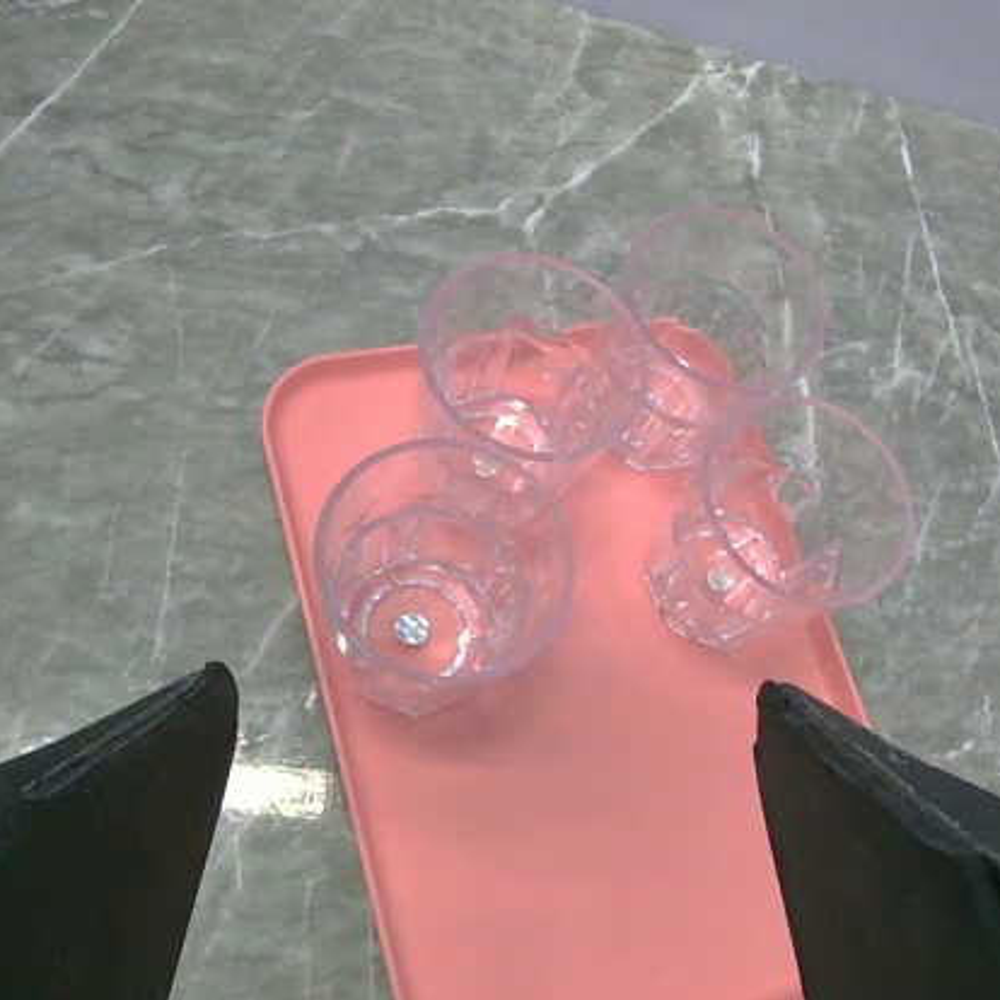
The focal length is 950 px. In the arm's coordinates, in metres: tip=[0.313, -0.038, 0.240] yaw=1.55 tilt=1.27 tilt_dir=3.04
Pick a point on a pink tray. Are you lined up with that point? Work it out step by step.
Pink tray: at (568, 868)
Going straight down, the gripper lands at: (365, 848)
Gap right in the image ~ 0.079 m
Gap up in the image ~ -0.004 m
Image right, in the arm's axes = (cos(yaw), sin(yaw)) = (cos(1.55), sin(1.55)) = (0.021, 1.000)
Image up, in the arm's axes = (-sin(yaw), cos(yaw)) = (-1.000, 0.021)
Move = gap right * image right + gap up * image up = 0.079 * (0.021, 1.000) + (-0.004) * (-1.000, 0.021) = (0.006, 0.079) m
New position = tip + move = (0.313, -0.038) + (0.006, 0.079) = (0.319, 0.041) m
Distance to move = sqrt(0.006**2 + 0.079**2) = 0.079 m
Lined up (within 0.02 m)? 0.079 >= 0.02, so no
